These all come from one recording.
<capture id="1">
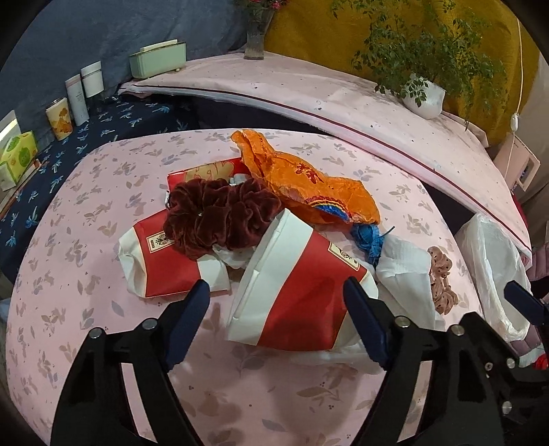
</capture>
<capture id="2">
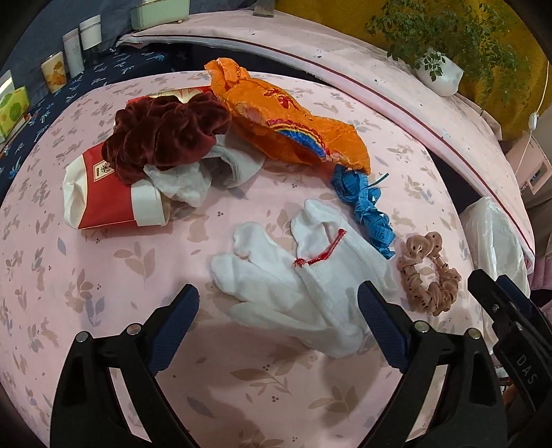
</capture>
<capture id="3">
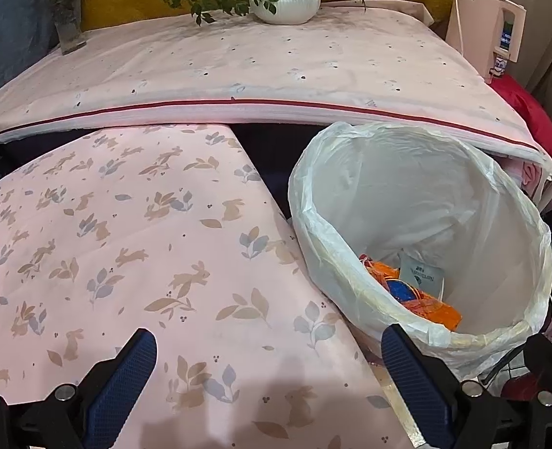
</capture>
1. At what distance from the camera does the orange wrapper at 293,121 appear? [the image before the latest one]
12.5 centimeters
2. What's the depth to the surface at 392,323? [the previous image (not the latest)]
6.9 centimeters
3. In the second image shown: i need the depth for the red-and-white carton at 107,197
11.1 centimeters
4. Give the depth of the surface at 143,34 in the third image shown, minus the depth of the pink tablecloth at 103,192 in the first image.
41.1 centimeters
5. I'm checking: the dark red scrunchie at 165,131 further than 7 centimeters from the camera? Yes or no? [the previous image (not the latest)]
yes
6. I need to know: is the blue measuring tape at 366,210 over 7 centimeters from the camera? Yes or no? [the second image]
yes
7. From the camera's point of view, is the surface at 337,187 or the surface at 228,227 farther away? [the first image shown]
the surface at 337,187
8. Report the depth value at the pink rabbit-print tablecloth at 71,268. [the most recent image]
20.9 centimeters
